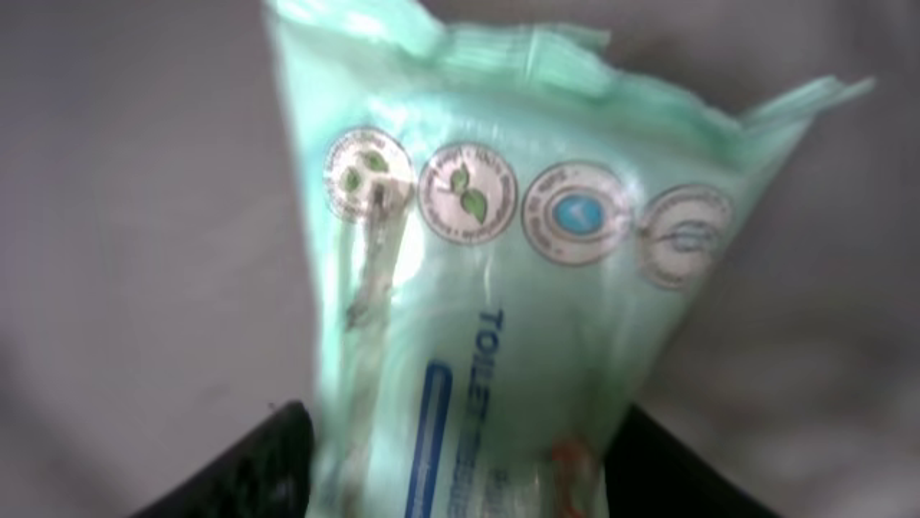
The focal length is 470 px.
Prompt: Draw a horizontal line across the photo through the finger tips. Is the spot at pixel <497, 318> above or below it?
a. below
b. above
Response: b

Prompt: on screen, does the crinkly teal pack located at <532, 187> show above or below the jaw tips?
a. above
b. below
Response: a

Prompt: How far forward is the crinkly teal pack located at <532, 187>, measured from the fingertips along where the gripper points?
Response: 0.8 cm

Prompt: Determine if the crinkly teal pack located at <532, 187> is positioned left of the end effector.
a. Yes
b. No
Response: b

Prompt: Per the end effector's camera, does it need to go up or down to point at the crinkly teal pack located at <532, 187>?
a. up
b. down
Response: a

